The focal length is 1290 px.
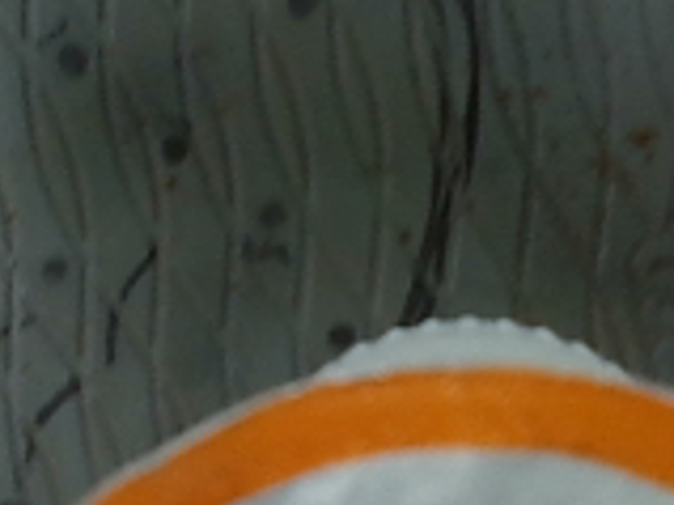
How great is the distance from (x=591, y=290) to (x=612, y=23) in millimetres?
35

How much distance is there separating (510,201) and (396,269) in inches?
0.69

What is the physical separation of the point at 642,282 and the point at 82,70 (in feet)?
0.25

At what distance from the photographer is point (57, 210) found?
17.0 cm

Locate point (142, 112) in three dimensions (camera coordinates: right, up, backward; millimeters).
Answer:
(-25, 18, -165)

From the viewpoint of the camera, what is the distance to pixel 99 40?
0.533ft

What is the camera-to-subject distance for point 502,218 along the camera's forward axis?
0.553ft

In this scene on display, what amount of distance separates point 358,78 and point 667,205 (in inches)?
1.70

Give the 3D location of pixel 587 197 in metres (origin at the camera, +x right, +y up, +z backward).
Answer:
(0.032, 0.007, -0.167)

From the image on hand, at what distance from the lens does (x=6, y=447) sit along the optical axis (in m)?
0.18

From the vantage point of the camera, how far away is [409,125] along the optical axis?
16.5 centimetres

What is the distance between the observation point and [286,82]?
16.4 cm

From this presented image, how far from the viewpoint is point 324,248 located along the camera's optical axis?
17.0 centimetres

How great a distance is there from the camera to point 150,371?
0.18 metres

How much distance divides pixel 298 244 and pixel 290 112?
0.02 m

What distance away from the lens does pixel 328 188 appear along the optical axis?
16.8 centimetres

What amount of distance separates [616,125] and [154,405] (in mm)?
72

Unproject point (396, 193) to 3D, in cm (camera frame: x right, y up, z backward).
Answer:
(0.8, 0.8, -16.8)
